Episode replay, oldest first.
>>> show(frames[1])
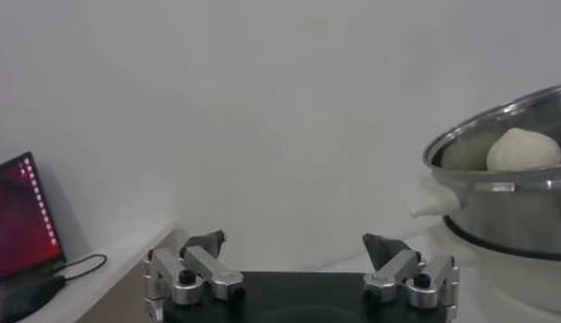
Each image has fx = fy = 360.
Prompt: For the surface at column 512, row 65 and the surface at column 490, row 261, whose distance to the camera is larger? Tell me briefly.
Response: Looks like the surface at column 512, row 65.

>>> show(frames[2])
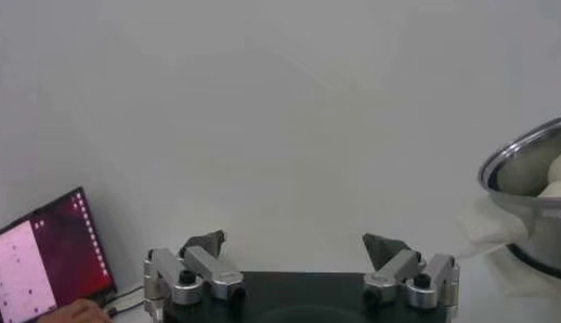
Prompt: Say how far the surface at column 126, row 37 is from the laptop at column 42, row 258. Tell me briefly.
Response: They're about 0.539 m apart.

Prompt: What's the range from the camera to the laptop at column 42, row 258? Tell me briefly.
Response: I'd estimate 0.820 m.

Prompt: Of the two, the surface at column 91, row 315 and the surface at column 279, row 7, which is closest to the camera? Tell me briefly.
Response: That would be the surface at column 91, row 315.

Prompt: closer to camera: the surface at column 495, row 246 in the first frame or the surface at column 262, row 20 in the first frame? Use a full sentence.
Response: Pretty sure it's the surface at column 495, row 246 in the first frame.

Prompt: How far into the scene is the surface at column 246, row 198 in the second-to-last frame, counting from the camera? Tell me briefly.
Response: That's 0.733 m.

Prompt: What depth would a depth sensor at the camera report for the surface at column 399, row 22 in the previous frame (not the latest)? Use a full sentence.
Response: The camera is 0.653 m from the surface at column 399, row 22 in the previous frame (not the latest).

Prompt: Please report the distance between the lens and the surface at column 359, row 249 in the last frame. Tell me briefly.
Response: I'd say 0.705 m.

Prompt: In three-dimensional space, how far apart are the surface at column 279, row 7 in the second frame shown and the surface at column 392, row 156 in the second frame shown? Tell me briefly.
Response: About 0.361 m.

